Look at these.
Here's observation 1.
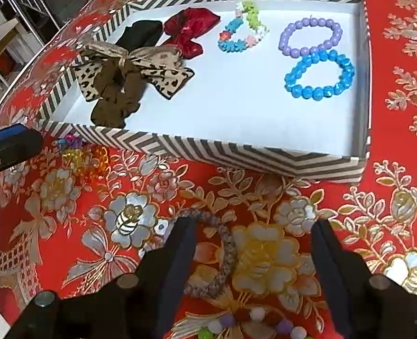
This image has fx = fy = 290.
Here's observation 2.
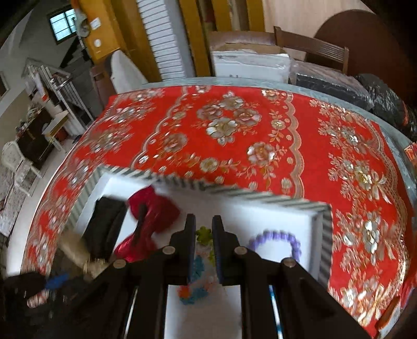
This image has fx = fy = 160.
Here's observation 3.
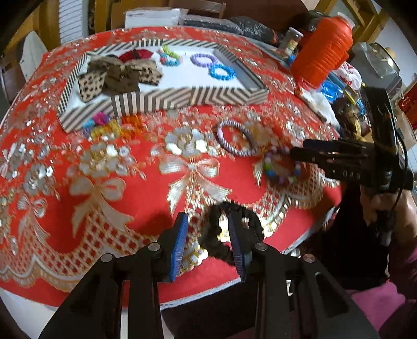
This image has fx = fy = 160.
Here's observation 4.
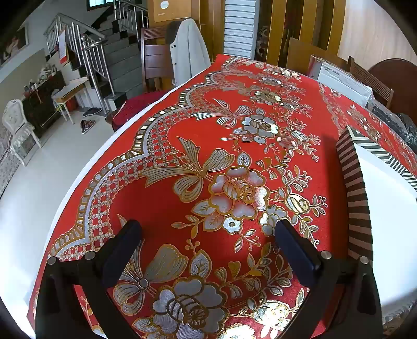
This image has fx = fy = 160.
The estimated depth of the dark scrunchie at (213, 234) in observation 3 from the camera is 5.8 in.
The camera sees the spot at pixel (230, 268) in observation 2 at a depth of 2.8 in.
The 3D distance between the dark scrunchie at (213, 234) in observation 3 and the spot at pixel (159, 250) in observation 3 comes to 3.2 in.
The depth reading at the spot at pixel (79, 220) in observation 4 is 4.3 in.
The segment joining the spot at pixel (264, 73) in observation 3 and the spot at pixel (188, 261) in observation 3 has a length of 18.4 in.
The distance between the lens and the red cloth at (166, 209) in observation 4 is 4.8 in.
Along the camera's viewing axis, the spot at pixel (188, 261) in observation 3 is 5.2 in out.
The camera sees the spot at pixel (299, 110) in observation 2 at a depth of 10.8 in.
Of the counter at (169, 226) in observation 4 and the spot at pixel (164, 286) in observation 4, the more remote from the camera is the counter at (169, 226) in observation 4.
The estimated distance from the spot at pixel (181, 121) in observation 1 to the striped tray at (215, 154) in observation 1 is 2.9 in.
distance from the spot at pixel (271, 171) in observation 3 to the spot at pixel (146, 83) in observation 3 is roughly 9.3 in
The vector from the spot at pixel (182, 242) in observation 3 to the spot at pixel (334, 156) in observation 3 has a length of 6.6 in.
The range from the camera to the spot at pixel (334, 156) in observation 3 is 5.2 in.
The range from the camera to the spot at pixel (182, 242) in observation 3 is 3.8 in.
